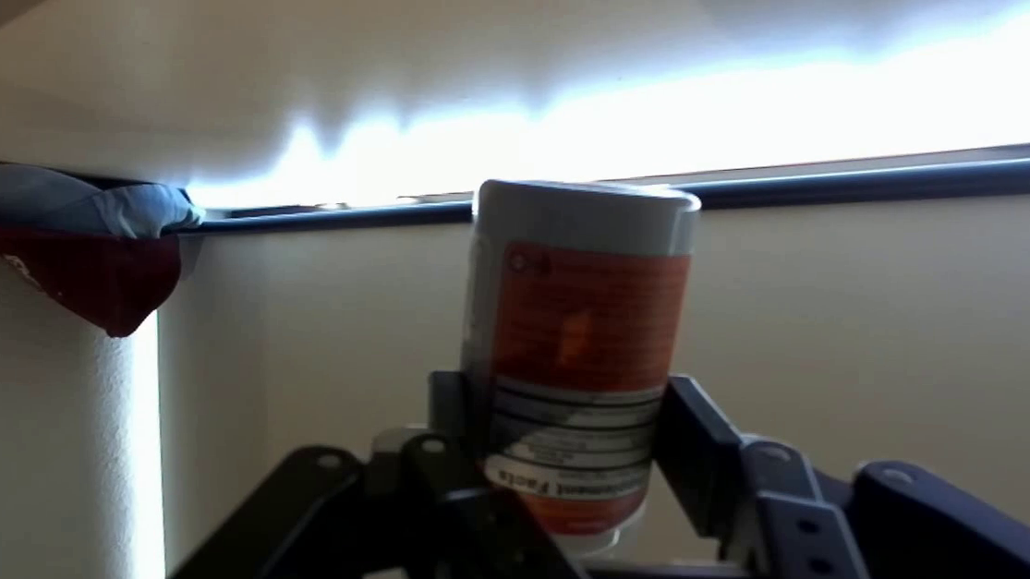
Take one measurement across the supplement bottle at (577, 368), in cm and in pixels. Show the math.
Real span ≈ 4.5 cm
Edges: (461, 358), (667, 376)
Apparent span = √((667 − 461)² + (376 − 358)²) = 207 px
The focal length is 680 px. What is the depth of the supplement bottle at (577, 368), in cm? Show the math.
Depth = focal length × real span / apparent span = 680 × 4.5 / 207 = 14.8 cm
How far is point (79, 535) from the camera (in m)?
0.880
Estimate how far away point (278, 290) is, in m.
0.768
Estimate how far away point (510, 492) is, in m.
0.103
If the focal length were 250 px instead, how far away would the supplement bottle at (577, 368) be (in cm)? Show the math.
Depth = focal length × real span / apparent span = 250 × 4.5 / 207 = 5.4 cm
